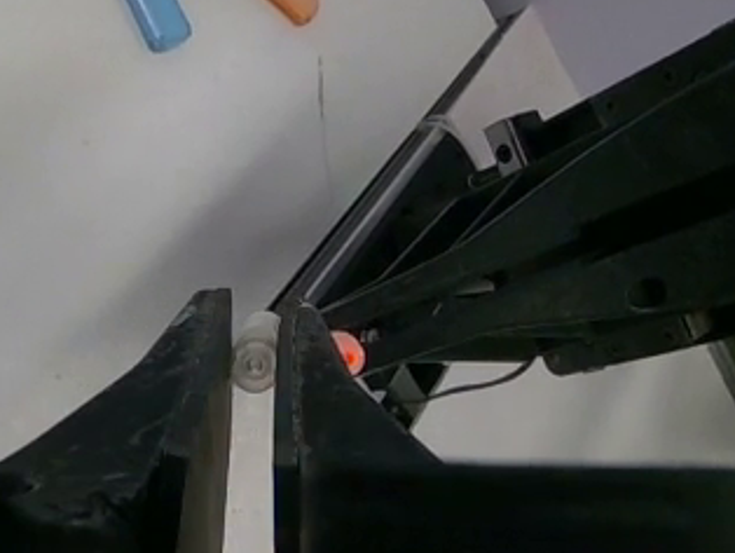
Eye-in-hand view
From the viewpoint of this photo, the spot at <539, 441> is 0.713 metres away.
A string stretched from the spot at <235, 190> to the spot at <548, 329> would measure 0.297 metres.
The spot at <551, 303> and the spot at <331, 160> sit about 0.372 metres from each other.
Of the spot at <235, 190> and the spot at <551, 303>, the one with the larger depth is the spot at <235, 190>.
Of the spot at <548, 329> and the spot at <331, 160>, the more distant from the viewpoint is the spot at <331, 160>.
